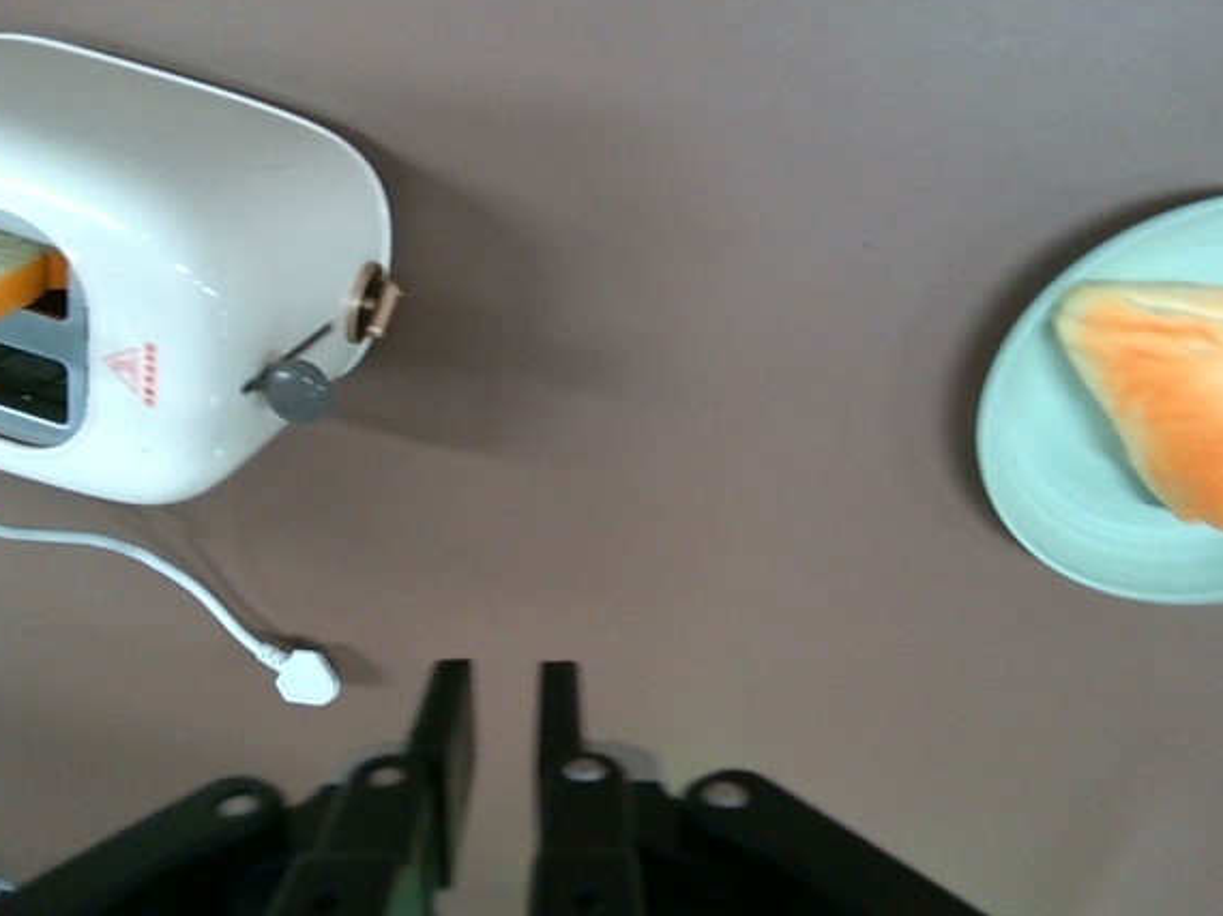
(1) Is the white plug or the dark grey round knob the nearer one?
Solution: the dark grey round knob
(2) will need to grip the dark grey round knob, how wide is it
(Unit: inches)
Solution: roughly 1.0 inches
(3) Let me check the distance from the dark grey round knob at pixel (299, 389) to the white plug at pixel (307, 681). (Unit: inches)
Solution: roughly 11.6 inches
(4) The toaster button — depth (inches)?
Solution: roughly 15.1 inches
